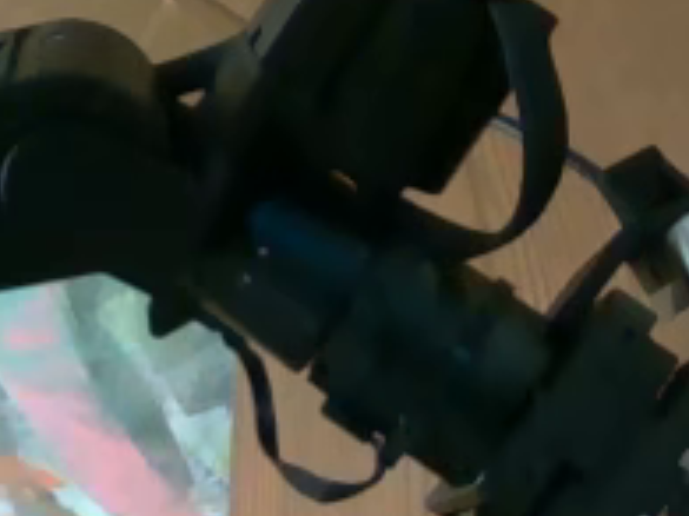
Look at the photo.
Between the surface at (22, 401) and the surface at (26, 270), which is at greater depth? The surface at (22, 401)
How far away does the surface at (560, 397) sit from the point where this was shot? About 30.4 cm
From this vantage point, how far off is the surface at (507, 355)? About 31.6 cm
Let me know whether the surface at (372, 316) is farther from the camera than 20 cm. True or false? True
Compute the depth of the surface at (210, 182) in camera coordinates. About 31.0 cm
